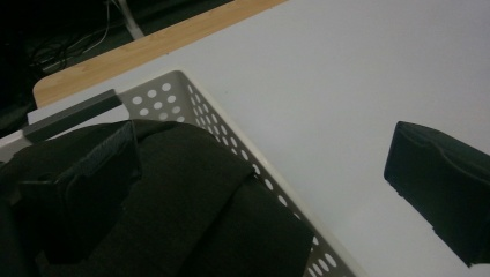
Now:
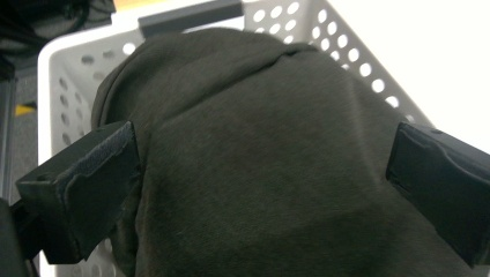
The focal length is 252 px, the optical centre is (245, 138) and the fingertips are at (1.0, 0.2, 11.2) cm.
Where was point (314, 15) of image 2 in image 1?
[187, 88]
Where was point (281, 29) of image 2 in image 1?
[164, 103]
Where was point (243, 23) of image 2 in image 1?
[125, 108]
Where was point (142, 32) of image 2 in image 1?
[27, 139]
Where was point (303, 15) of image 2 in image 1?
[179, 89]
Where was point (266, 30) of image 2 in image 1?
[150, 108]
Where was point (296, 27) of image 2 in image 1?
[177, 99]
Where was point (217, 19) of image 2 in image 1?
[102, 110]
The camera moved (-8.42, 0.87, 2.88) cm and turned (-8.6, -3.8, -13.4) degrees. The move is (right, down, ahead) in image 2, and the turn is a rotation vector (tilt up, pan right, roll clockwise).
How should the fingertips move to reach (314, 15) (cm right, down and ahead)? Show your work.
Same point in image 1: (187, 88)
Lens distortion: small
Corrected for the turn = (187, 88) rotated by (8.6, 3.8, 13.4) degrees = (220, 38)
Parallax in x = 220 − 314 = -94 px
Pixels from centre = 220 − 245 = -25 px
Depth = (focal length × move right − pixels from centre × move ahead) ÷ parallax = (252 × (-8.42) − (-25) × 2.88) ÷ (-94) = (-2121.84 − (-72)) ÷ (-94) = -2049.84 ÷ (-94) = 21.8 cm
Right of the camera ≈ 6.1 cm
Down from the camera ≈ -10.8 cm
From the fingertips = (right, down, depth) − fingertips = (6.1, -10.8, 21.8) − (1.0, 0.2, 11.2) = (5.1, -11.0, 10.6) cm
Would the fingertips close on that exact spot? no
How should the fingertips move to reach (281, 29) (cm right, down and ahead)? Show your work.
Same point in image 1: (164, 103)
Lens distortion: small
Corrected for the turn = (164, 103) rotated by (8.6, 3.8, 13.4) degrees = (194, 48)
Parallax in x = 194 − 281 = -87 px
Pixels from centre = 194 − 245 = -51 px
Depth = (focal length × move right − pixels from centre × move ahead) ÷ parallax = (252 × (-8.42) − (-51) × 2.88) ÷ (-87) = (-2121.84 − (-146.88)) ÷ (-87) = -1974.96 ÷ (-87) = 22.7 cm
Right of the camera = (x − centre x) × depth ÷ focal length = (281 − 245) × 22.7 ÷ 252 = 3.2 cm
Down from the camera = (y − centre y) × depth ÷ focal length = (29 − 138) × 22.7 ÷ 252 = -9.8 cm
From the fingertips = (right, down, depth) − fingertips = (3.2, -9.8, 22.7) − (1.0, 0.2, 11.2) = (2.2, -10.0, 11.5) cm
Would the fingertips close on that exact spot? no
